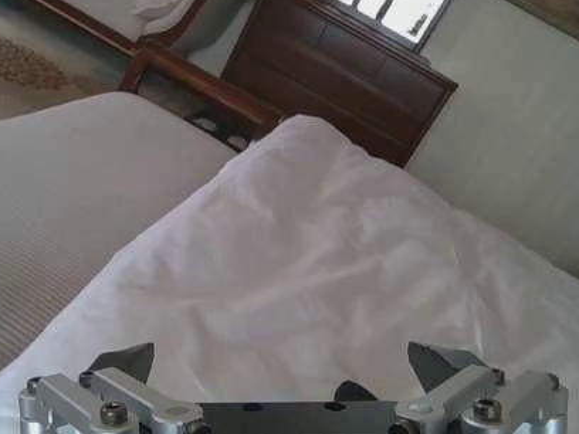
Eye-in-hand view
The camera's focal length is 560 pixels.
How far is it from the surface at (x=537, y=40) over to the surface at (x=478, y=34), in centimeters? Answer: about 32 centimeters
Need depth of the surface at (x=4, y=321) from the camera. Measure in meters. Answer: about 0.66 meters
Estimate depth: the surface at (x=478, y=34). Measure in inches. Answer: about 129 inches
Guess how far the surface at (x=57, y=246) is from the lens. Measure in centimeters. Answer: about 84 centimeters
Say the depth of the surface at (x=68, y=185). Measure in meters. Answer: about 1.00 meters
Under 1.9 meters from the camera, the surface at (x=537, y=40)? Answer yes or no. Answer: no
